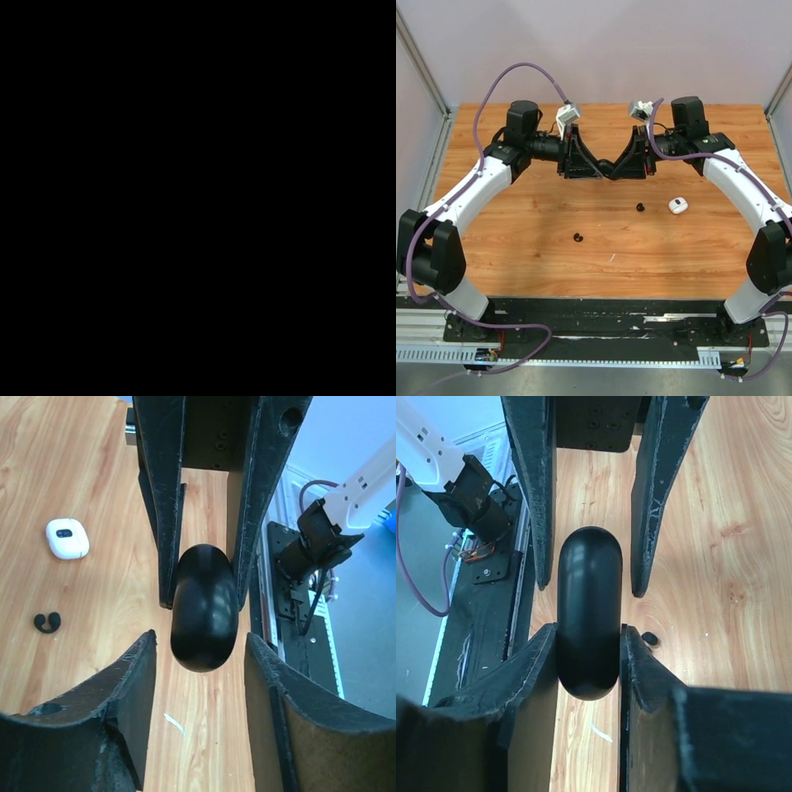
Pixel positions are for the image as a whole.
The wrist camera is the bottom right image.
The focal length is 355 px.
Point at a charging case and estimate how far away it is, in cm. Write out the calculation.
Pixel: (589, 582)
Edge pixels: (587, 700), (591, 526)
Size in pixels = √((591 - 587)² + (700 - 526)²) = 174 px
True size ≈ 6.4 cm
Depth = focal length · true size / size in pixels = 355 · 6.4 / 174 = 13.1 cm
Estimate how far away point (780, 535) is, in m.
0.415
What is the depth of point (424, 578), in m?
0.637
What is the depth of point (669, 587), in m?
0.441
